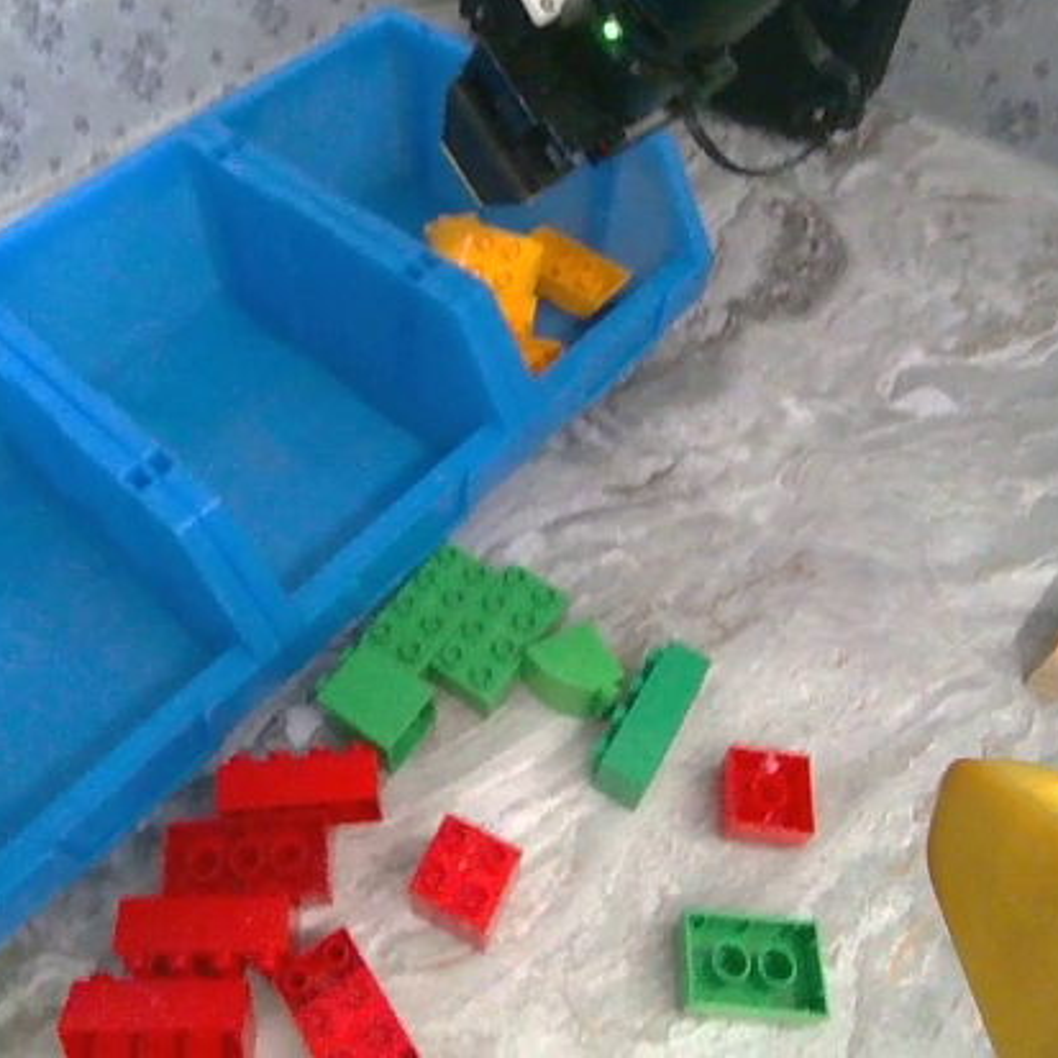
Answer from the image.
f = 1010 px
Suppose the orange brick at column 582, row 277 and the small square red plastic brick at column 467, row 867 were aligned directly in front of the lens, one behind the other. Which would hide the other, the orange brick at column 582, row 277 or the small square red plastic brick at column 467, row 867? the small square red plastic brick
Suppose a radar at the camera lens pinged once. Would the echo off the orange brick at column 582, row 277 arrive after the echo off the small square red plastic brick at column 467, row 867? yes
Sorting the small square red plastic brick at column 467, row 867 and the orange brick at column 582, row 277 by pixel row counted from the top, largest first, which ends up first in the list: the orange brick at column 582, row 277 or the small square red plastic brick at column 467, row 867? the small square red plastic brick
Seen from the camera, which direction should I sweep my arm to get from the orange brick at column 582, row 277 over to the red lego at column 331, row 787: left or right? left
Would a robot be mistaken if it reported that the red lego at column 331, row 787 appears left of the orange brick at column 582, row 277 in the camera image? no
